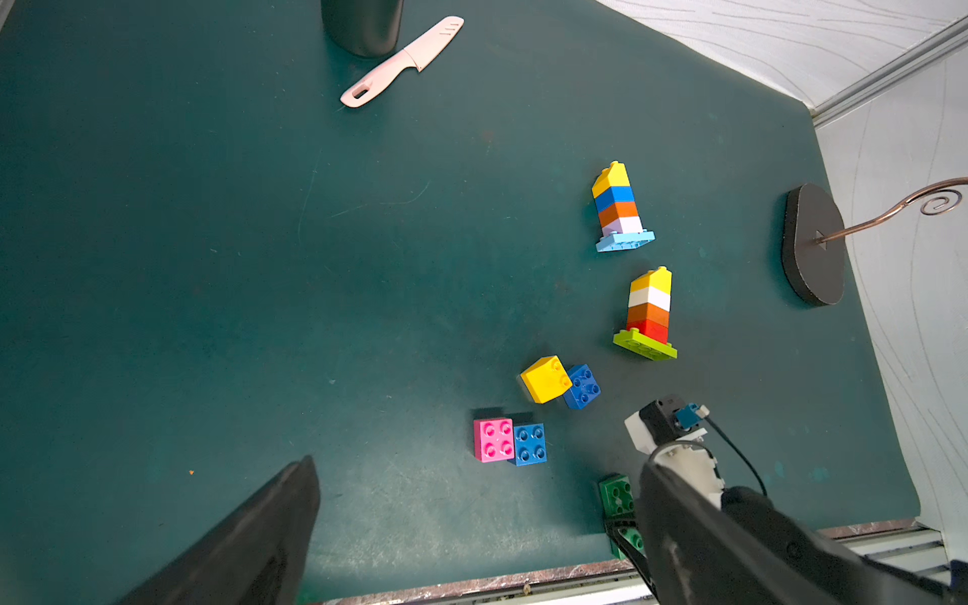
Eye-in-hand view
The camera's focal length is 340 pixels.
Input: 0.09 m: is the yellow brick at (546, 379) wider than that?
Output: No
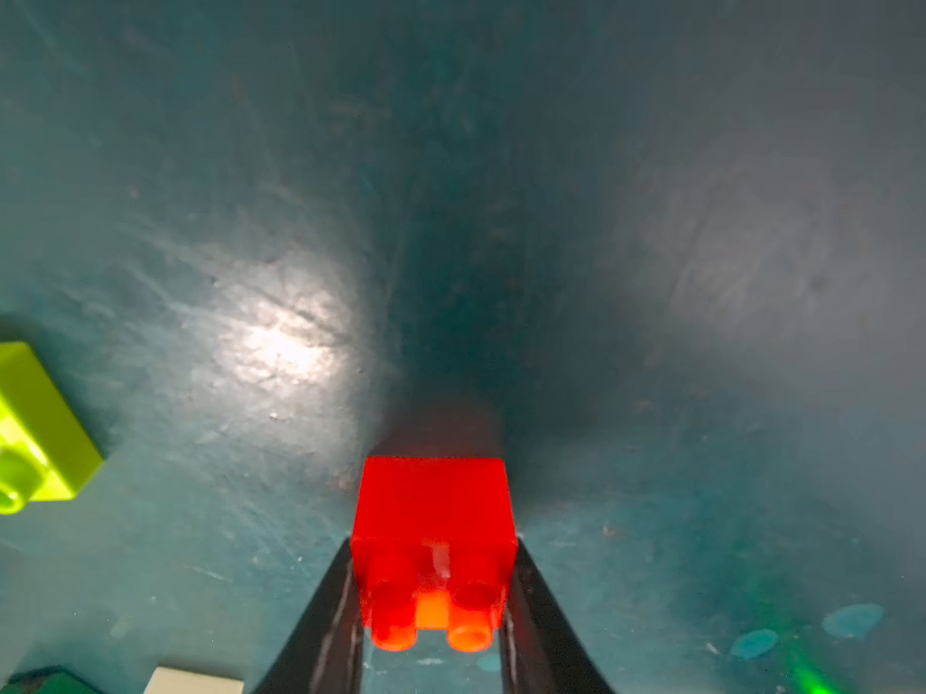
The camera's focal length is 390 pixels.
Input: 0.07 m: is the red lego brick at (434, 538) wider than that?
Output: No
